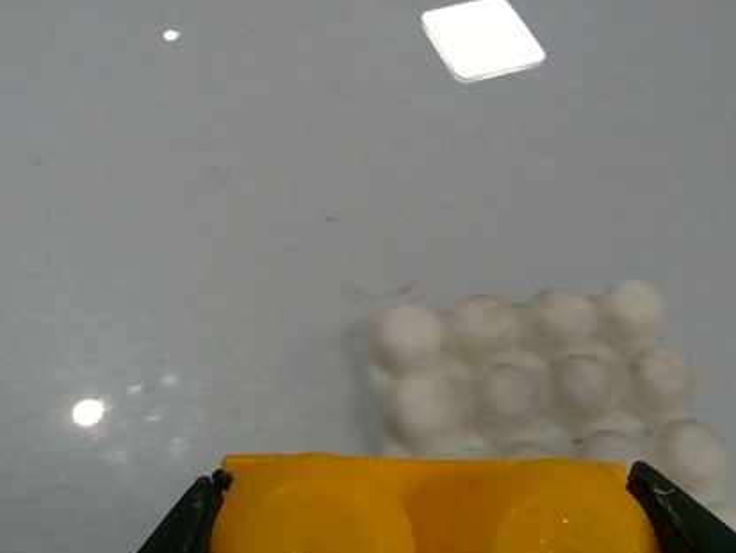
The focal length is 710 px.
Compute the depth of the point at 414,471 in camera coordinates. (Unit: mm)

~99 mm

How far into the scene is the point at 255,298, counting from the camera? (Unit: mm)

~316 mm

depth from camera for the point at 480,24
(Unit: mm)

~441 mm

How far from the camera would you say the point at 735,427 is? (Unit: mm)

~297 mm

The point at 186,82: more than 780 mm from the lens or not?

No

